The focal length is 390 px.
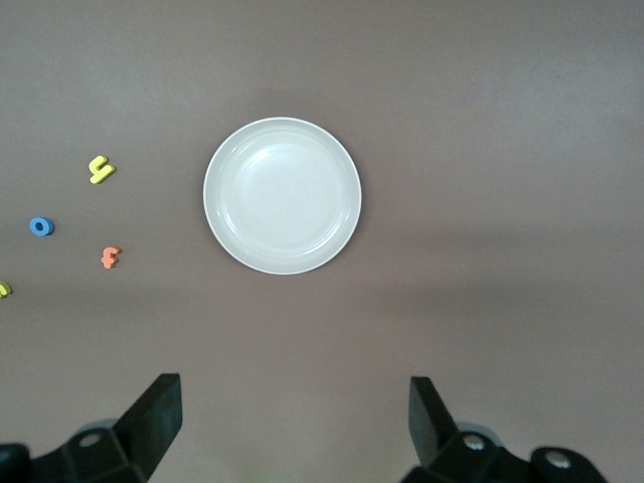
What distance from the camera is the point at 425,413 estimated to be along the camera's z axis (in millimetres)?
124

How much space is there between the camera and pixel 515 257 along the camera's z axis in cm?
54.0

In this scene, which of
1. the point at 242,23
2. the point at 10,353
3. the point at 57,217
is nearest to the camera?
the point at 242,23

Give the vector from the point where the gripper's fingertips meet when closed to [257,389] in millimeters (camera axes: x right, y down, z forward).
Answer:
(-90, 160, 418)

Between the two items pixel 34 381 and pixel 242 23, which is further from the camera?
pixel 34 381

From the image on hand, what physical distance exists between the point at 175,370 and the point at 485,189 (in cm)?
50.9

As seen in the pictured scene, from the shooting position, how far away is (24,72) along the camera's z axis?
0.472 m

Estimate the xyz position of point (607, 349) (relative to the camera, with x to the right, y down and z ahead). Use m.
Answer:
(0.422, 0.159, 0.576)

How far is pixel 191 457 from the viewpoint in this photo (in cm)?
60.9

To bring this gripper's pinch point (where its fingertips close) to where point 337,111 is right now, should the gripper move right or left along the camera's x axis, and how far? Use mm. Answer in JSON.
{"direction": "right", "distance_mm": 27}

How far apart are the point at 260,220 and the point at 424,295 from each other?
25.1 cm

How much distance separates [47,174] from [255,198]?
0.890ft

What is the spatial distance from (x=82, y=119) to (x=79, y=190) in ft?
0.299

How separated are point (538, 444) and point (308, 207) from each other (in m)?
0.524

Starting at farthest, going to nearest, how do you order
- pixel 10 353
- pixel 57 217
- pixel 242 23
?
pixel 10 353, pixel 57 217, pixel 242 23

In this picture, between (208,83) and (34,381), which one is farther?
(34,381)

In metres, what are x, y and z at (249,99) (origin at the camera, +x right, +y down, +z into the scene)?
(-0.094, -0.180, 0.485)

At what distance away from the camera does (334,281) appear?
21.38 inches

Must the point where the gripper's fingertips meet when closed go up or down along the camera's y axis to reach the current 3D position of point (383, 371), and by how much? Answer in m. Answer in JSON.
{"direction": "down", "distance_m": 0.132}

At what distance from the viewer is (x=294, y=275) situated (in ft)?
1.773

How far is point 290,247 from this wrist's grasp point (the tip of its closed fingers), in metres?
0.367

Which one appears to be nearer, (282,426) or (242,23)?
(242,23)

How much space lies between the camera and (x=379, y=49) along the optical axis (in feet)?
1.553

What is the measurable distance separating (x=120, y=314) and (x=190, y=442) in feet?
0.757

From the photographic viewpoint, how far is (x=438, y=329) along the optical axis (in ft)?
1.847

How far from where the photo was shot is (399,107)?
490 millimetres

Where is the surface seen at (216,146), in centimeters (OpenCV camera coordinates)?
(-13.8, -12.4, 49.8)
